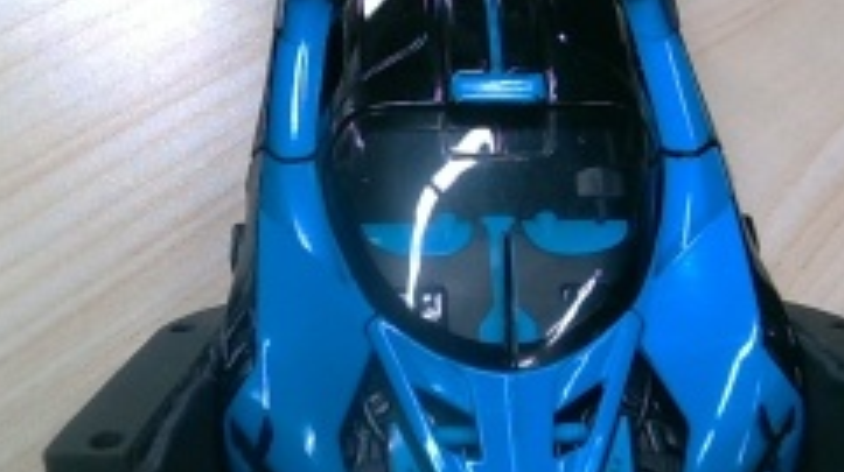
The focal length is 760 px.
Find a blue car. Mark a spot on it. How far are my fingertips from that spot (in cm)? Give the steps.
Where the fingertips would meet: pixel (492, 355), depth ~ 11.4 cm
Blue car: pixel (513, 421), depth ~ 7.6 cm
Ahead = object depth - fingertip depth = 7.6 - 11.4 = -3.8 cm
Right of the fingertips ~ -0.1 cm
Down from the fingertips ~ 0.4 cm
Distance = sqrt(ahead**2 + right**2 + down**2) = sqrt((-3.8)**2 + (-0.1)**2 + 0.4**2) = 3.8 cm
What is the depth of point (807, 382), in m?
0.079
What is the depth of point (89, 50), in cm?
14.7
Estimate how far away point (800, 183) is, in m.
0.130
